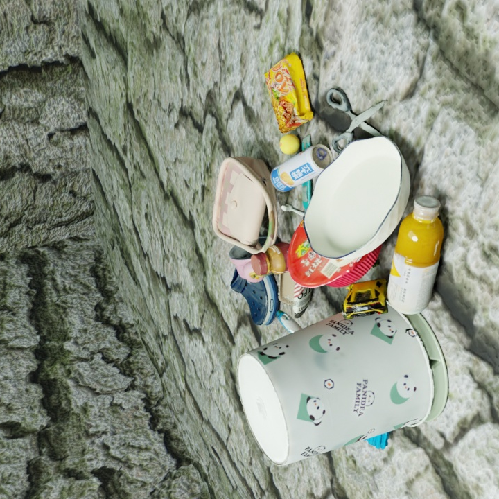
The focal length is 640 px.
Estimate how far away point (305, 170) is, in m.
1.167
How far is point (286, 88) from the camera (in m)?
1.183
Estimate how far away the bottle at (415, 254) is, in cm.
94.7
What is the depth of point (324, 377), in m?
1.192
